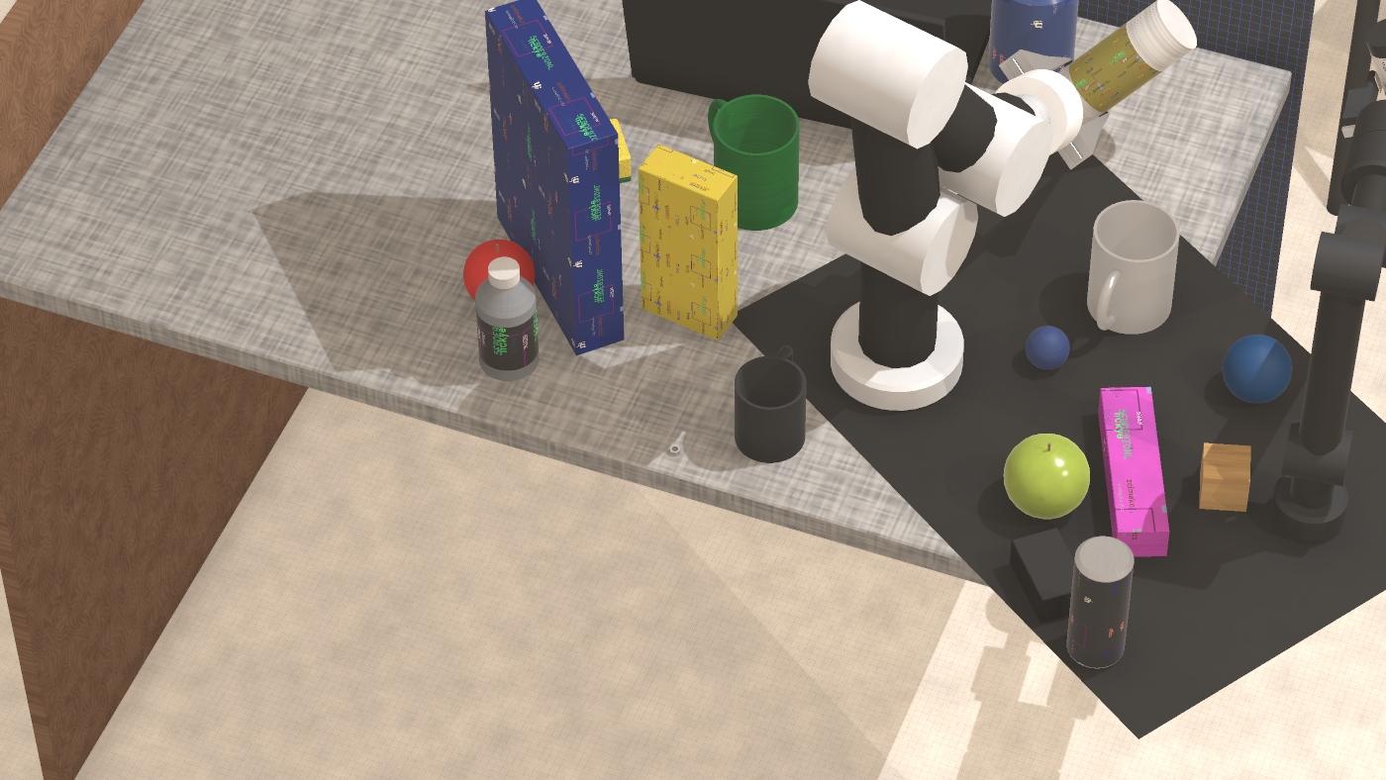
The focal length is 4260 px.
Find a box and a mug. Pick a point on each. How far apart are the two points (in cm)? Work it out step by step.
Box: at (556, 173), depth ~ 400.7 cm
Mug: at (1133, 266), depth ~ 409.9 cm
Gap in the image plane ~ 55.8 cm
Depth gap = 409.9 - 400.7 = 9.2 cm
Total distance = sqrt(gap in the image plane**2 + depth gap**2) = sqrt(55.8**2 + 9.2**2) = 56.6 cm
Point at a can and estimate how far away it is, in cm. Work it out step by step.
Position in the image: (1100, 602)
Edge pixels: (1071, 599), (1128, 605)
Apparent size = sqrt((1128 - 1071)**2 + (605 - 599)**2) = 57 px
True size ~ 5.1 cm
Depth = focal length * true size / apparent size = 4260 * 5.1 / 57 = 381.2 cm
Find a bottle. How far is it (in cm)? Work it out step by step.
Position in the image: (1130, 57)
Edge pixels: (1079, 93), (1185, 17)
Apparent size = sqrt((1185 - 1079)**2 + (93 - 17)**2) = 130 px
True size ~ 12.8 cm
Depth = focal length * true size / apparent size = 4260 * 12.8 / 130 = 419.4 cm
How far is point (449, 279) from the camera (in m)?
4.227
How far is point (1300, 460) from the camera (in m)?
3.925
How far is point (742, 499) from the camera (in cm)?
404.2
